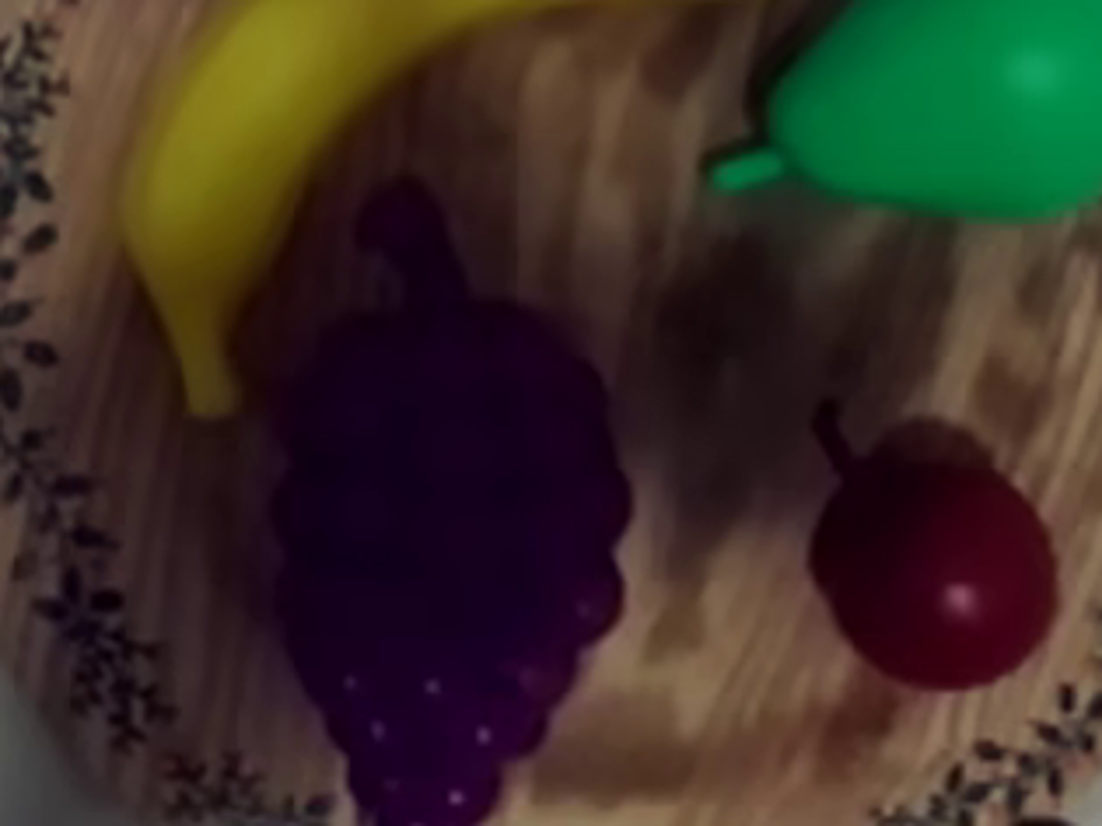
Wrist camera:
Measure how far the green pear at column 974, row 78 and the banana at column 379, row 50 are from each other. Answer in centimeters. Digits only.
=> 10.5
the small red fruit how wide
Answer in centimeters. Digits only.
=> 5.0
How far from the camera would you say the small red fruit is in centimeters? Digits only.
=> 25.6
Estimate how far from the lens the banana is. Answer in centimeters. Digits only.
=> 22.3
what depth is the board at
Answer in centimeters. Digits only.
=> 24.9
